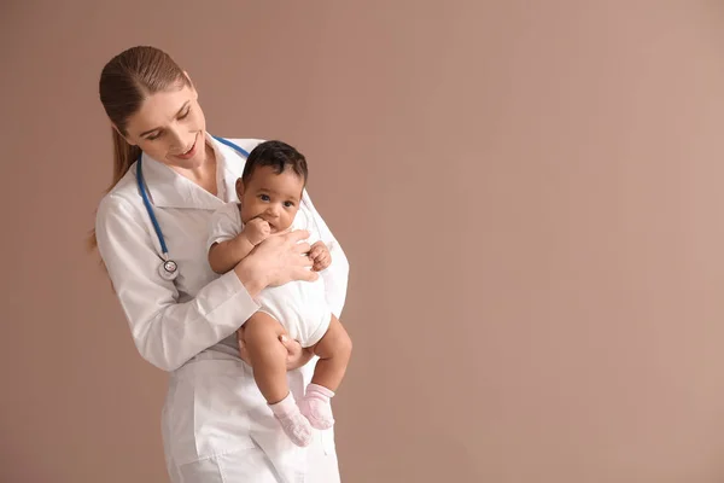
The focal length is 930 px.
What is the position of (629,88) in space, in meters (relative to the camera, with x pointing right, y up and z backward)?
(1.08, 0.62, -3.77)

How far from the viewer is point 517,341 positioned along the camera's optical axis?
388 cm

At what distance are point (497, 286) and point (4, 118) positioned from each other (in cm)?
229

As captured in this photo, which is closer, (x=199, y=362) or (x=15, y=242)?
(x=199, y=362)

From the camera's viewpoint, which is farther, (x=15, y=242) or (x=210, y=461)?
(x=15, y=242)

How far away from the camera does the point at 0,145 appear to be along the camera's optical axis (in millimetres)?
4160

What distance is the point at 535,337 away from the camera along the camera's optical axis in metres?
3.87

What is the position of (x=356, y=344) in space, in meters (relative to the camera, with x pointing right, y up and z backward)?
(-0.02, -0.43, -3.94)

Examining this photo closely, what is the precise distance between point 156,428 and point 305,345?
2.27m

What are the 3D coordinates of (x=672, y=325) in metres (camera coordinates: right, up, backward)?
(1.27, -0.34, -3.83)

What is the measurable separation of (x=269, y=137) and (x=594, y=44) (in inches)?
54.4

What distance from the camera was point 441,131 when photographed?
3.86m

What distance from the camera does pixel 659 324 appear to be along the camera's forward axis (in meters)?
3.84

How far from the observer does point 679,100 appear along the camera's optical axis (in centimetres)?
376

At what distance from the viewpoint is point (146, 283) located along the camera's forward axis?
2021 millimetres

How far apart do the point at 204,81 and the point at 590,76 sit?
5.28 ft

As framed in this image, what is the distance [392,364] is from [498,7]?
1.54 metres

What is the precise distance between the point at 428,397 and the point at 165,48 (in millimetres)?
1863

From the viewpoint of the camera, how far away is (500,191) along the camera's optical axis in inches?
151

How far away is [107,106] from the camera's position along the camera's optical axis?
1996 mm

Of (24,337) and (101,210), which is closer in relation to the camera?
(101,210)
